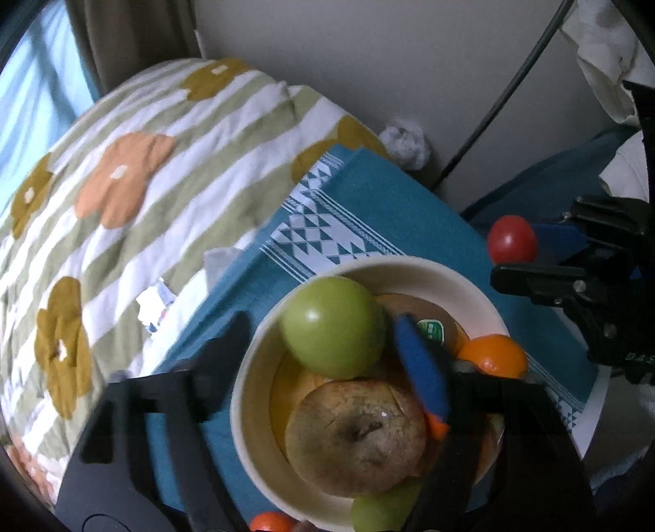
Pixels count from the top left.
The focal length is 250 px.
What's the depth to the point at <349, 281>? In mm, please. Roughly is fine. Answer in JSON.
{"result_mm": 126}
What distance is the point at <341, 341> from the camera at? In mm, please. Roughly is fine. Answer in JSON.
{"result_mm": 109}
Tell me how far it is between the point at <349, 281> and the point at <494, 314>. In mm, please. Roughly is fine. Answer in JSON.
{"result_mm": 119}
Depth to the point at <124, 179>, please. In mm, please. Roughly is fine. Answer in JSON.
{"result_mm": 403}
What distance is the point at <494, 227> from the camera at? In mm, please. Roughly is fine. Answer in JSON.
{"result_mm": 112}
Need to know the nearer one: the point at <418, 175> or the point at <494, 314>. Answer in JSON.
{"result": "point at <494, 314>"}
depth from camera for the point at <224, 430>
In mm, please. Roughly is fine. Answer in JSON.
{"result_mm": 131}
